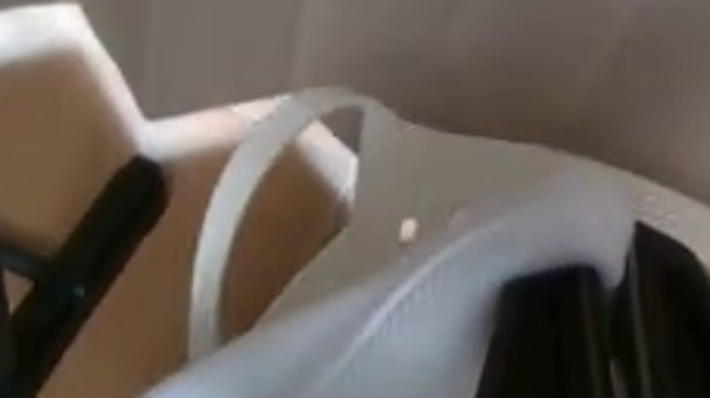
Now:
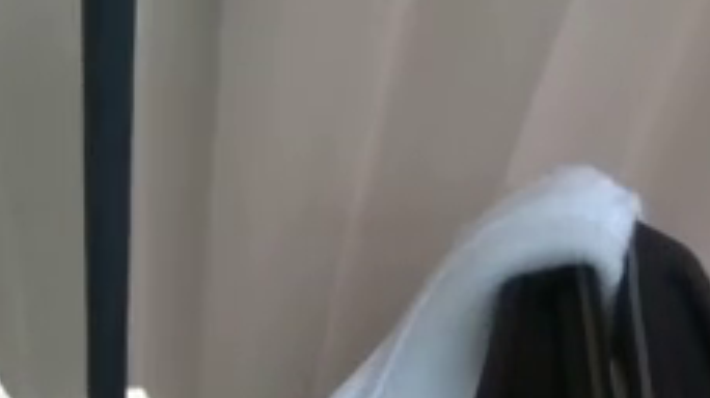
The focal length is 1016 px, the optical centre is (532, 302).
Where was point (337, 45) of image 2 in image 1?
out of view
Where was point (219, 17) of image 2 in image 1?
out of view
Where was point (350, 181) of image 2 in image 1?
out of view
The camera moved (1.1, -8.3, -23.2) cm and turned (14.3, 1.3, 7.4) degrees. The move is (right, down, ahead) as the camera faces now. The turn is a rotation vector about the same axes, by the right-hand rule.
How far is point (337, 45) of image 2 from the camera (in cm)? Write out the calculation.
In image 1: out of view, so can't triangulate
Depth ≈ 76.8 cm
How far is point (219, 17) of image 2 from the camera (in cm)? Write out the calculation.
In image 1: out of view, so can't triangulate
Depth ≈ 73.0 cm
